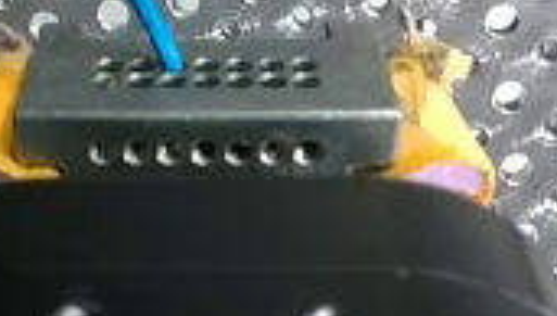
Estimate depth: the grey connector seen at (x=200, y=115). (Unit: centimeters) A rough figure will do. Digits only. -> 12
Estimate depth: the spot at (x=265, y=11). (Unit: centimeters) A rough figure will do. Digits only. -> 27
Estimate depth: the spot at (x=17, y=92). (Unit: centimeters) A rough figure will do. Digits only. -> 13
